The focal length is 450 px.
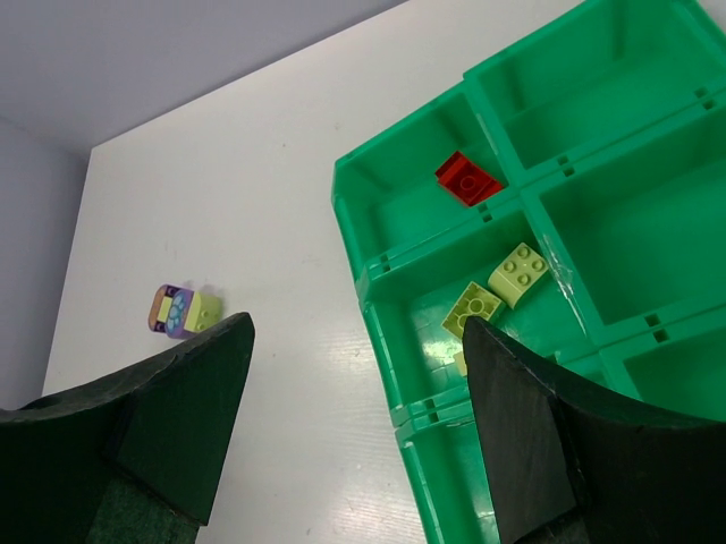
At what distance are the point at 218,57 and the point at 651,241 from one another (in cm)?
59.6

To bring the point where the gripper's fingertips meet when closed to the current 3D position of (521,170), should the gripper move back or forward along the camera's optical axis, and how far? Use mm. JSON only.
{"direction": "forward", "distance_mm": 168}

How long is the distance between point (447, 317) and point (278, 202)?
280 mm

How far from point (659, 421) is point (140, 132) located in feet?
2.884

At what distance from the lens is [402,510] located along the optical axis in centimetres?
38.3

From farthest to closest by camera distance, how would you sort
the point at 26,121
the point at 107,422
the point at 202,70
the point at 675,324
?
the point at 26,121
the point at 202,70
the point at 675,324
the point at 107,422

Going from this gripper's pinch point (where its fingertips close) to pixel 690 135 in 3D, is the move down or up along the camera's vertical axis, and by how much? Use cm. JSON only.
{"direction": "up", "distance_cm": 10.7}

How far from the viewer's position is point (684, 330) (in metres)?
0.246

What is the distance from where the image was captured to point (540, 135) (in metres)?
0.402

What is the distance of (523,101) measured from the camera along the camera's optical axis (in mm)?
399

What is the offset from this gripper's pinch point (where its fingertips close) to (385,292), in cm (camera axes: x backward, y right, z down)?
(-24.0, 1.7, 0.2)

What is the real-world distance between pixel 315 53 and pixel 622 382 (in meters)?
0.534

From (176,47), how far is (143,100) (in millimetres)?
153

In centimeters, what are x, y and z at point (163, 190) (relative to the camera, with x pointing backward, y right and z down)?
(-68.9, -32.4, -12.3)

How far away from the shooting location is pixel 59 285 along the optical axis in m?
0.811

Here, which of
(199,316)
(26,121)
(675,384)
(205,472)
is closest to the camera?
(205,472)

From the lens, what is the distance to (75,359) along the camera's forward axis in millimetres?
698

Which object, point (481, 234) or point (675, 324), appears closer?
point (675, 324)

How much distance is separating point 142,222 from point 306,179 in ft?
1.068

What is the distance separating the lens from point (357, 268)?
16.50 inches

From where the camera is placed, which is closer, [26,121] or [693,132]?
[693,132]

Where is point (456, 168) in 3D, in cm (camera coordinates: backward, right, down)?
(-38.5, 7.3, -8.8)

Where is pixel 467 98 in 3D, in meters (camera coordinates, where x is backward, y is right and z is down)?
(-0.360, 0.078, -0.140)

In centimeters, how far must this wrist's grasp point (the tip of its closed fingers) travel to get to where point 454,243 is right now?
20.3

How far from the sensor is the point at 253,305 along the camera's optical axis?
1.745 feet

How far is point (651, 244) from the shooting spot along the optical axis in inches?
13.20
